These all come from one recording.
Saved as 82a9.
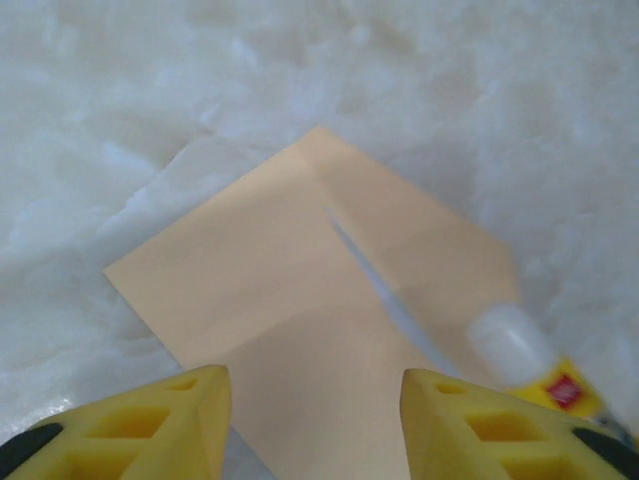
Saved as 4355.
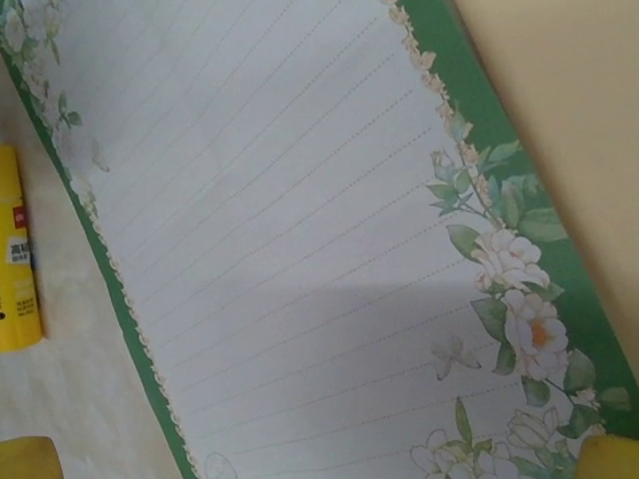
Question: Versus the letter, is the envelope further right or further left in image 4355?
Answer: Right.

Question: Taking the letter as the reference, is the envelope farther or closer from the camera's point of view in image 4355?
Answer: Closer.

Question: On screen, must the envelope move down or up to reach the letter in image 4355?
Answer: Down.

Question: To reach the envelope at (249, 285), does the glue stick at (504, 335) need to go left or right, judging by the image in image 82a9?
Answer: Left.

